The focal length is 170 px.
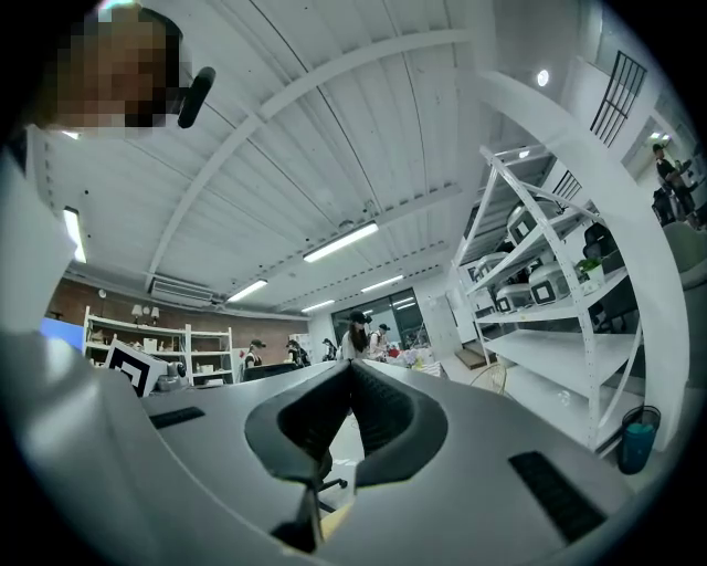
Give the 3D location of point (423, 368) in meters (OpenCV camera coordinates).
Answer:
(0.737, 0.936, 1.558)

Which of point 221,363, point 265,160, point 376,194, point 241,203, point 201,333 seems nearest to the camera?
point 265,160

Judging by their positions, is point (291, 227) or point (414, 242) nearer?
point (291, 227)

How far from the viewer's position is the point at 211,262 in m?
2.480

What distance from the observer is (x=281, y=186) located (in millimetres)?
1678

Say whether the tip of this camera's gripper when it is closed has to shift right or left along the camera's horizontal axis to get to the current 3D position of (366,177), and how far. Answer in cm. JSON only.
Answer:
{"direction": "right", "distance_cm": 16.0}

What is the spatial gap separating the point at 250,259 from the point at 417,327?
14.955 feet

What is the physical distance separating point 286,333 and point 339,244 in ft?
14.089

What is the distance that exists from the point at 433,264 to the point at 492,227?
11.184 ft

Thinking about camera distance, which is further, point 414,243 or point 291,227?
point 414,243

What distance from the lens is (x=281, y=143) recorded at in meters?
1.239

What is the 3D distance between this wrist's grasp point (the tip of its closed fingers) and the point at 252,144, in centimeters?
192.4

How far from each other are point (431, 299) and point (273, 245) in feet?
14.665

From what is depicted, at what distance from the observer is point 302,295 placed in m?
4.990

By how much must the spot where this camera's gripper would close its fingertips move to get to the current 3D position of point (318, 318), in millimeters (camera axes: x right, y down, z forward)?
(-1071, 1167, 4931)

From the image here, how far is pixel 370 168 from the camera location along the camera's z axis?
1.719m

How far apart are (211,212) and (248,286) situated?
1614 millimetres

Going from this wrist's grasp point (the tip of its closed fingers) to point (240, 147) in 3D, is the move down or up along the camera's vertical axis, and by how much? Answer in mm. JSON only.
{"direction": "up", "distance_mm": 1292}

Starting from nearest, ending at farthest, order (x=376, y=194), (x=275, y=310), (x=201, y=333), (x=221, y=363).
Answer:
(x=376, y=194)
(x=201, y=333)
(x=221, y=363)
(x=275, y=310)

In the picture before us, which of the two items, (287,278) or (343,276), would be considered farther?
(343,276)

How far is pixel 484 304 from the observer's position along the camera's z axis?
14.760 ft

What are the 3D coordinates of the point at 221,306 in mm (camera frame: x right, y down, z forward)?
(-3341, 689, 3560)

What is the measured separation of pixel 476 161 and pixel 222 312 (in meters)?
5.766

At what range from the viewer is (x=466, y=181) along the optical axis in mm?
1852

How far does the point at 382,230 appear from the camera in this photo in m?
2.905

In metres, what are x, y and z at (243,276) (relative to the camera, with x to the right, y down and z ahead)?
(-2.354, -0.058, 3.204)

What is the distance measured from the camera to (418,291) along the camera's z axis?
16.370ft
